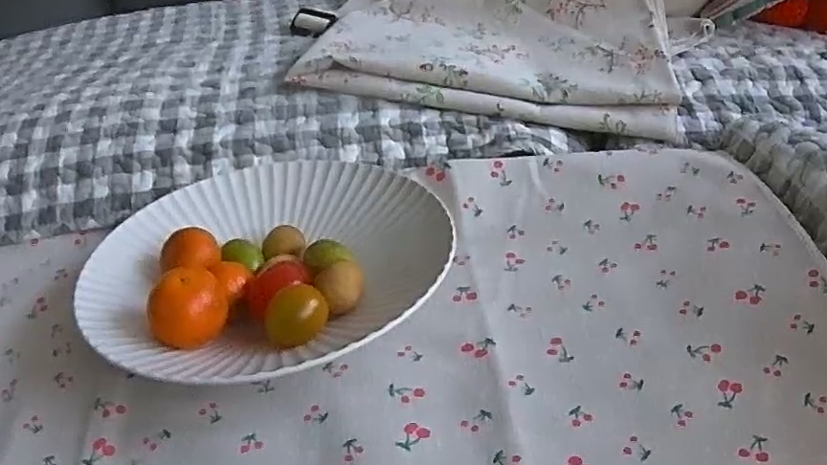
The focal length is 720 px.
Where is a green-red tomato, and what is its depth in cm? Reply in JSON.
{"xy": [297, 316], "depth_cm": 35.1}
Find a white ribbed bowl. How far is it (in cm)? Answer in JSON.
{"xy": [383, 230], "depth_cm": 42.9}
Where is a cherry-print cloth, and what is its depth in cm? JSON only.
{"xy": [641, 335], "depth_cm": 34.5}
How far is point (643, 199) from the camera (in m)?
0.426
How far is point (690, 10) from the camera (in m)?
0.556
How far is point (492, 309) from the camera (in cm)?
38.9
